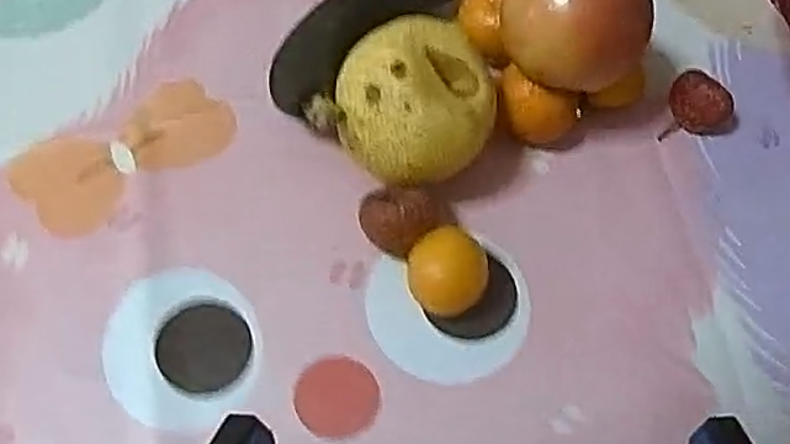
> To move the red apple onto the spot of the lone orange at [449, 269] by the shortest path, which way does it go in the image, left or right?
left
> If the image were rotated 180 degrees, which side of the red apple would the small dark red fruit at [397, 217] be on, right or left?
right
